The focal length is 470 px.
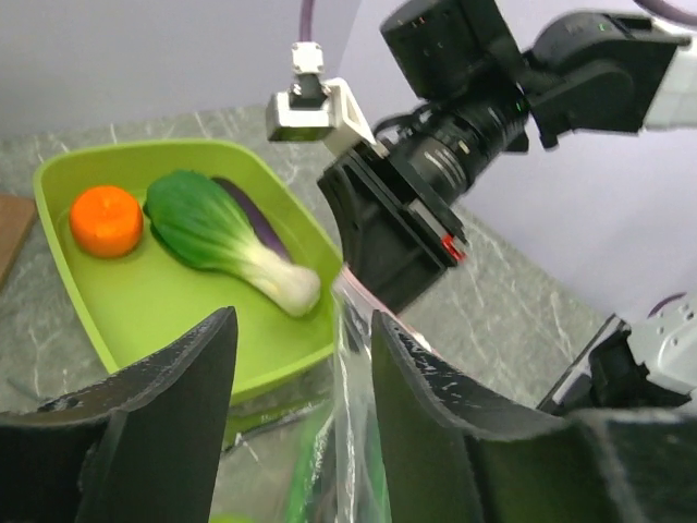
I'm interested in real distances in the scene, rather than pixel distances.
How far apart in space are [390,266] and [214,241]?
11.43 inches

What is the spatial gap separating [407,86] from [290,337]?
588mm

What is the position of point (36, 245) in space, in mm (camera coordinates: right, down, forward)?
(-350, -18, 506)

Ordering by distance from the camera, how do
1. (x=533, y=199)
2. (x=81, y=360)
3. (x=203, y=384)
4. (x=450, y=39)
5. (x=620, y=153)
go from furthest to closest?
(x=533, y=199) → (x=620, y=153) → (x=81, y=360) → (x=450, y=39) → (x=203, y=384)

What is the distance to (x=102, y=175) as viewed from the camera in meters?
0.550

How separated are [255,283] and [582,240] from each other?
1.787ft

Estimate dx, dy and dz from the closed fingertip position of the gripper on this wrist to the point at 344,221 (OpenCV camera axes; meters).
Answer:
(0.011, -0.045, 0.165)

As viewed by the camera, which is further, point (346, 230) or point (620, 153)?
point (620, 153)

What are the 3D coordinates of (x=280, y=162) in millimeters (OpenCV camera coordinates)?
(-115, -166, 788)

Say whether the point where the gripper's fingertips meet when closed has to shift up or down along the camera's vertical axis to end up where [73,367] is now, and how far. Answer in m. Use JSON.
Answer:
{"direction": "down", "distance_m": 0.082}

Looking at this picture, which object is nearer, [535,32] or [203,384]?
[203,384]

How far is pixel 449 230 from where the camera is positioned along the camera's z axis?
294 mm

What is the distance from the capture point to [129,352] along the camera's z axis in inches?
17.88

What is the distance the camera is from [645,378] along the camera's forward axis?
467mm

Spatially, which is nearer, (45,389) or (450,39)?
(450,39)

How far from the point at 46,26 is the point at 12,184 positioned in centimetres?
20.2

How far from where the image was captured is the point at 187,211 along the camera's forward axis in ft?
1.745

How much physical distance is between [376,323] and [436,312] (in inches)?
21.14

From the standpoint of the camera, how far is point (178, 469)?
8.6 cm

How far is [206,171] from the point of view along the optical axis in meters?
0.634

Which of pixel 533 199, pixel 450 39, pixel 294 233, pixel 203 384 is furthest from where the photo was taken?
pixel 533 199

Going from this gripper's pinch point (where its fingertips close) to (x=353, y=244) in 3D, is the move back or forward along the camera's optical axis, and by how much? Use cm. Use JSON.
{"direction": "forward", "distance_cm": 15.8}

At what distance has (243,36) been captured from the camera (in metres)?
0.777

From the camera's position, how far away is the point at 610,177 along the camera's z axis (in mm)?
719

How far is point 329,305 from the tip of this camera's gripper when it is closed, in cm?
41.6

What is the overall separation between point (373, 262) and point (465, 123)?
0.109m

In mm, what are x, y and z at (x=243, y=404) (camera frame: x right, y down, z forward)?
(-105, 143, 462)
